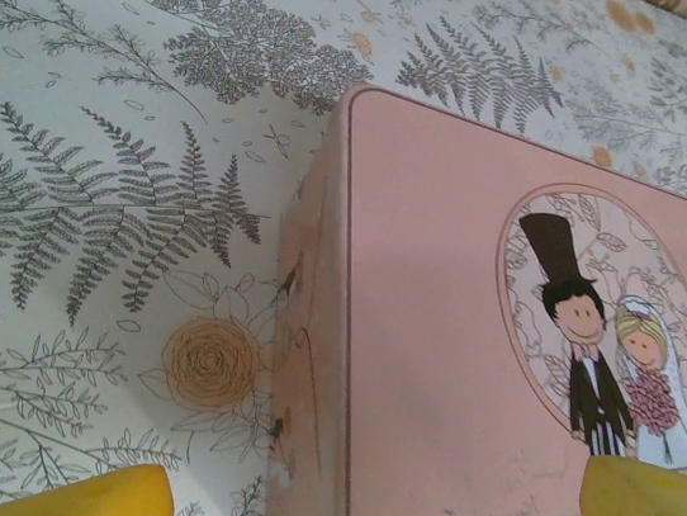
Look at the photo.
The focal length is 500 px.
<question>If the gripper were to line up with the pink tin at <451, 317>, would it shift left or right?</question>
<answer>Right</answer>
<question>Along the direction of approach, how far does the pink tin at <451, 317> lie ahead of the tips?</question>
<answer>Approx. 2.9 inches</answer>
